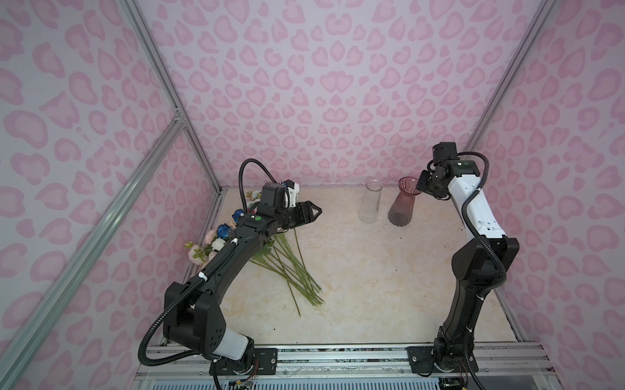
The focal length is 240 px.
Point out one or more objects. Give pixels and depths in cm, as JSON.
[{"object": "pink rose spray stem", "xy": [277, 256], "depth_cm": 96.7}, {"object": "pale pink white flower bunch", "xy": [209, 252], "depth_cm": 95.3}, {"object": "clear glass vase", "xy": [368, 212], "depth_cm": 109.1}]
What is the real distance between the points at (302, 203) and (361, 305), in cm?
43.5
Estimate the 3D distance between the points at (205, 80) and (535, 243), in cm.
126.0
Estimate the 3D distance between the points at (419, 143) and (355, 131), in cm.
29.9
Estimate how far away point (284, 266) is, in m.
0.937
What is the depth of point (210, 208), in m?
1.214
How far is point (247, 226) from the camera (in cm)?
57.7
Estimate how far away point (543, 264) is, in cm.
77.0
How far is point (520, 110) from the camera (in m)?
0.842
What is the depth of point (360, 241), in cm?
103.6
